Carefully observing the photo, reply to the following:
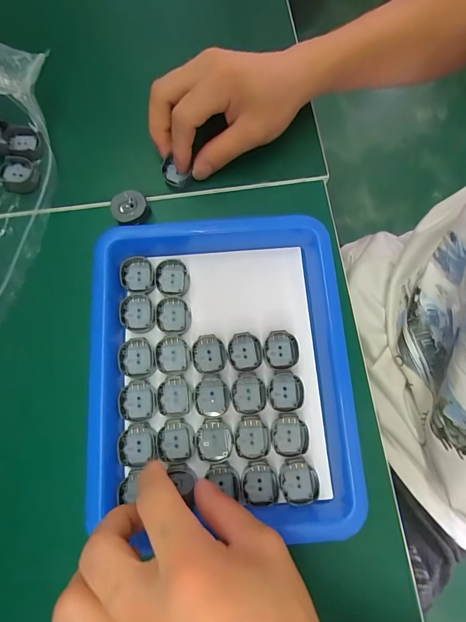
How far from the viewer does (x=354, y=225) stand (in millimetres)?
1094

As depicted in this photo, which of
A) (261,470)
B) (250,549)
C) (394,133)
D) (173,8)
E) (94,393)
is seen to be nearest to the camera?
(250,549)

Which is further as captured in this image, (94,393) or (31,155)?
(31,155)

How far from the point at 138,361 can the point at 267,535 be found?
0.450ft

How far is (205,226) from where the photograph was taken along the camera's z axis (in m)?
0.26

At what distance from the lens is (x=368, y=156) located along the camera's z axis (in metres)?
1.12

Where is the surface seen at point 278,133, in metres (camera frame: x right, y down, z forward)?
(0.037, -0.144, 0.278)

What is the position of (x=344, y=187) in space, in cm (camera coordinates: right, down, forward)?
(36.2, -40.1, 110.9)

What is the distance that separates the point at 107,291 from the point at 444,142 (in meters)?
1.32

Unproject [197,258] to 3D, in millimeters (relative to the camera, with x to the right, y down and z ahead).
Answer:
(-29, -42, 275)

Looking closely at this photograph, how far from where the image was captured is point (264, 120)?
0.849 ft

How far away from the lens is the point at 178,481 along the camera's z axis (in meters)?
0.22

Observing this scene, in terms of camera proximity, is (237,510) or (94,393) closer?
(237,510)

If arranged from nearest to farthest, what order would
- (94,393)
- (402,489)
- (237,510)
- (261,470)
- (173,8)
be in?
(237,510) → (261,470) → (94,393) → (402,489) → (173,8)

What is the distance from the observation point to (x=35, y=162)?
0.29 m

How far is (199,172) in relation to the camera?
0.28 metres

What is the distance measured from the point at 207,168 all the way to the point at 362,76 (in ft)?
0.54

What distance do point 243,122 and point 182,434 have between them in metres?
0.23

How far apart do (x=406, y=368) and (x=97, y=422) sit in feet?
0.87

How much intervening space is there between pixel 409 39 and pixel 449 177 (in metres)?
1.03

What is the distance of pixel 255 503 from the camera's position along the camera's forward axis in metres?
0.23

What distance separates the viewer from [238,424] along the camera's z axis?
0.24m

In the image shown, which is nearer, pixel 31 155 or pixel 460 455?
pixel 460 455
